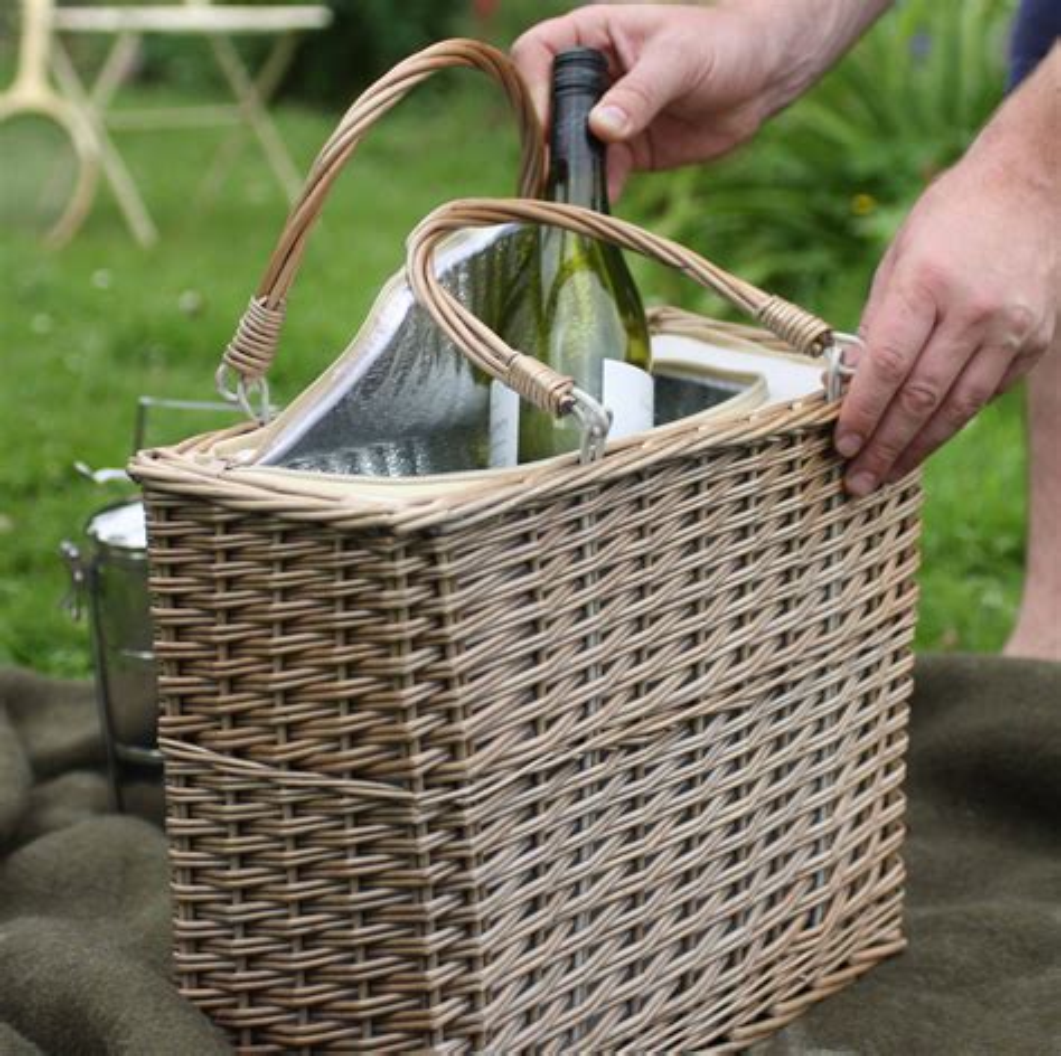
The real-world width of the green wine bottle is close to 0.2ft.
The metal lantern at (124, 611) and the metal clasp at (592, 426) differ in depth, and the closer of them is the metal clasp.
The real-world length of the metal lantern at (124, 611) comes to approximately 0.8ft.
